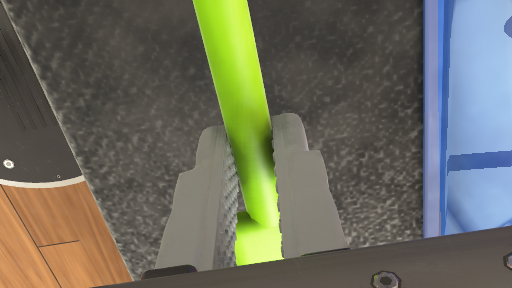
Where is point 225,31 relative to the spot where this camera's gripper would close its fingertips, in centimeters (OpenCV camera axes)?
(-0.8, -3.3, -3.6)

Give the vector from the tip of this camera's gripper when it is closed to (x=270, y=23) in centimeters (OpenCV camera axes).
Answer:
(0.9, -7.3, 10.1)

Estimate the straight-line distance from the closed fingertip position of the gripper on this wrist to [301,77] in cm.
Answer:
13.0

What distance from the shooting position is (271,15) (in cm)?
26.4

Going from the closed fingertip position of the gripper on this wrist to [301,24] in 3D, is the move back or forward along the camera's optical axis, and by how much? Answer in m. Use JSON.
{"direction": "forward", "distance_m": 0.102}

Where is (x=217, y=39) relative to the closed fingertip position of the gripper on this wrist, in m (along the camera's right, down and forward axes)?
(-0.011, -0.031, -0.035)

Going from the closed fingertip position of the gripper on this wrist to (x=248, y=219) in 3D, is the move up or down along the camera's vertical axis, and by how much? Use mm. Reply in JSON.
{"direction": "down", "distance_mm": 30}

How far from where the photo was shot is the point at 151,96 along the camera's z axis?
289 millimetres

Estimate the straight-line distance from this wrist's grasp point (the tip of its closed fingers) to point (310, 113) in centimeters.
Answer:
13.9

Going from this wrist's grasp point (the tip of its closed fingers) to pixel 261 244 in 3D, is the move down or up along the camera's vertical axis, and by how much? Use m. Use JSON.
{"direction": "down", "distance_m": 0.040}

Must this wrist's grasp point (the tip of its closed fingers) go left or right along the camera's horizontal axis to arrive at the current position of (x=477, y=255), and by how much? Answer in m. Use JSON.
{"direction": "right", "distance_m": 0.036}

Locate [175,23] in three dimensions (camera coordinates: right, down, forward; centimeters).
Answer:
(-4.9, -7.4, 26.5)

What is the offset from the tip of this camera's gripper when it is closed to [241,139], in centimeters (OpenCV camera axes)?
(-0.4, -0.1, -1.8)

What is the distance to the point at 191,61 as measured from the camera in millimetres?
277

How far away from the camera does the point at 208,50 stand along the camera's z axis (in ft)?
0.442

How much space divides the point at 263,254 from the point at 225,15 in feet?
0.308

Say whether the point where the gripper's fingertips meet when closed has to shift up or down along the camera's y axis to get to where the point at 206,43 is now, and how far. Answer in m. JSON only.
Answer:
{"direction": "up", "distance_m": 0.030}

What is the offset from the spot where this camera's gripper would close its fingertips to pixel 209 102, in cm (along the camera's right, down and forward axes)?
(-3.1, -2.7, 12.7)
